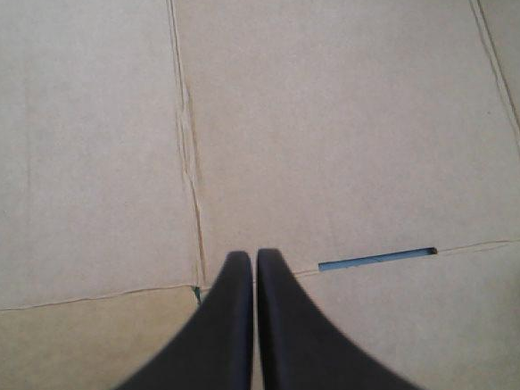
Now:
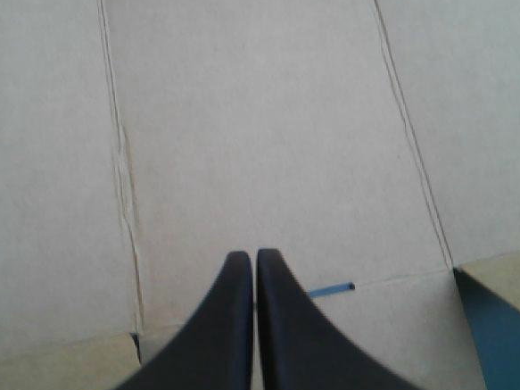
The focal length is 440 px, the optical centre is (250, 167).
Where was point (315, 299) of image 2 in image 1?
[392, 264]
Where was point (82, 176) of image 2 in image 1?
[146, 131]
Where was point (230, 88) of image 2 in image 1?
[296, 44]
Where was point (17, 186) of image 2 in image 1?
[84, 140]
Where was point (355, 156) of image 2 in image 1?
[436, 112]
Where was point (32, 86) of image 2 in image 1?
[101, 46]
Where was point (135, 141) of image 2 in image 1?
[198, 97]
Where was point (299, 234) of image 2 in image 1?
[372, 194]
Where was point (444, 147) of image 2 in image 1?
out of view
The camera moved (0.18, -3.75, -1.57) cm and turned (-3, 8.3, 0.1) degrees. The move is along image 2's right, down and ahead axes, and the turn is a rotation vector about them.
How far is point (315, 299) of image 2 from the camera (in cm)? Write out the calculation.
Match in image 1: (392, 264)
Lens distortion: small
Without the rotation = (392, 264) rotated by (3, -8.3, -0.1) degrees = (323, 237)
Shift in y = 237 − 299 = -62 px
Pixels from centre = 237 − 167 = 70 px
Depth = (focal length × move down − pixels from centre × move ahead) ÷ shift = (440 × (-3.75) − 70 × (-1.57)) ÷ (-62) = (-1650 − (-109.9)) ÷ (-62) = -1540.1 ÷ (-62) = 24.8 cm
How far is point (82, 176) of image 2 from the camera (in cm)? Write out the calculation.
Match in image 1: (146, 131)
Lens distortion: small
Without the rotation = (146, 131) rotated by (3, -8.3, -0.1) degrees = (75, 106)
Shift in y = 106 − 176 = -70 px
Pixels from centre = 106 − 167 = -61 px
Depth = (focal length × move down − pixels from centre × move ahead) ÷ shift = (440 × (-3.75) − (-61) × (-1.57)) ÷ (-70) = (-1650 − 95.77) ÷ (-70) = -1745.77 ÷ (-70) = 24.9 cm
